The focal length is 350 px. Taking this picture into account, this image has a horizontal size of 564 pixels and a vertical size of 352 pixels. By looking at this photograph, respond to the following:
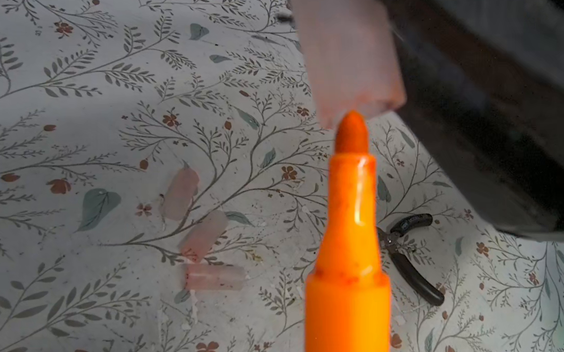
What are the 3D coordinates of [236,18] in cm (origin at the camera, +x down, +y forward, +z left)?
(-17.1, 44.3, 4.8)

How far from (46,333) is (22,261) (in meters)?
0.042

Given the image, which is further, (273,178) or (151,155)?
(273,178)

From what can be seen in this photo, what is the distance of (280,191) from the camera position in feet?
1.005

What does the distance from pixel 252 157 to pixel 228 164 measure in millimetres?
24

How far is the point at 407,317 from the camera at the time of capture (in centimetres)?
27.1

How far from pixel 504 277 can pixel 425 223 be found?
11.1 cm

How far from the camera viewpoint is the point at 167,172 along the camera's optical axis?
0.279 metres

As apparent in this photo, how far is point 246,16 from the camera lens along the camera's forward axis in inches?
17.90

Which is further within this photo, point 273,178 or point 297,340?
point 273,178

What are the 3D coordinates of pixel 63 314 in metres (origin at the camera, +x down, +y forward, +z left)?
(0.071, 0.203, 0.114)

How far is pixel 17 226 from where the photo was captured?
224 millimetres

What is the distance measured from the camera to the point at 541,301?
0.340 metres

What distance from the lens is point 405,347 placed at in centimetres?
25.4

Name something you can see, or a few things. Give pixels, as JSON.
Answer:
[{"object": "slim orange marker pen", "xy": [347, 333]}]

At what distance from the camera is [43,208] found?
235mm

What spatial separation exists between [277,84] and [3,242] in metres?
0.265
